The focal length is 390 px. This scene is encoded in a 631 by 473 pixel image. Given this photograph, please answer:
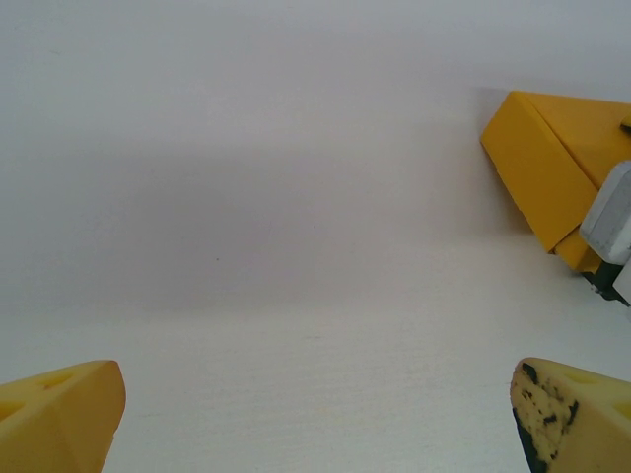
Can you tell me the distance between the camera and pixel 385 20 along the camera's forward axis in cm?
28.3

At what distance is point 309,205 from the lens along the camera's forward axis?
0.232 meters

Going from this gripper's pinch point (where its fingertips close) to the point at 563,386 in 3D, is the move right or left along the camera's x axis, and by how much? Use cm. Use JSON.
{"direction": "right", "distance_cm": 4.8}

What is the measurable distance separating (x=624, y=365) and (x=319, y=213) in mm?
229

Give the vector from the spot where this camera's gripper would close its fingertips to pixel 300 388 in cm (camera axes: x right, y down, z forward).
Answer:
(-0.8, 4.6, 11.2)

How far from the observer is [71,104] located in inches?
8.44

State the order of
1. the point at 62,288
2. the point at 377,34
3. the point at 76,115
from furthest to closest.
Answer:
the point at 377,34 > the point at 76,115 > the point at 62,288

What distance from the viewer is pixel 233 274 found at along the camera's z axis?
0.695ft

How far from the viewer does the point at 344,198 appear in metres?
0.239

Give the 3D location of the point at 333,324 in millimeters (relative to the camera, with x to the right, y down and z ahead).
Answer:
(12, 50, 218)

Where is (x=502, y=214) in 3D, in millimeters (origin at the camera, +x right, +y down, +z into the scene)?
(130, -15, 264)

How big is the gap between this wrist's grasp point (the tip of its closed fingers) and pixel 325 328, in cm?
12.4

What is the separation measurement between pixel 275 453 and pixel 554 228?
19.1 cm

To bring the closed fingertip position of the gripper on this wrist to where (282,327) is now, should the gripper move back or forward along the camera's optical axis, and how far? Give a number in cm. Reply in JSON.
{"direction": "forward", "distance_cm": 11.8}

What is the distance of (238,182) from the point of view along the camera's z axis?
0.225m

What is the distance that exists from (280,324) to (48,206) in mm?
136

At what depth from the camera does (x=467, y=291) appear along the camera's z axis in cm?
24.3

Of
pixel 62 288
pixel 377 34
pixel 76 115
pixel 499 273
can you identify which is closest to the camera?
pixel 62 288

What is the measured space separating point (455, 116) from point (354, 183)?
9.8 cm

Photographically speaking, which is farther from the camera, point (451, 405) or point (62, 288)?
point (451, 405)

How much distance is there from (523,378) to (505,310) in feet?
0.565

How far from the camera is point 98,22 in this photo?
0.756ft

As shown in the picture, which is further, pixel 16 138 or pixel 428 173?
pixel 428 173

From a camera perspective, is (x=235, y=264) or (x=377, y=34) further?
(x=377, y=34)

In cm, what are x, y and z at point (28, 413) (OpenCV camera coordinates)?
(-5.0, 3.1, 6.8)

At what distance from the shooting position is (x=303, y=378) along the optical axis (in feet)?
0.677

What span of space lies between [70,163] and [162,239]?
0.065 metres
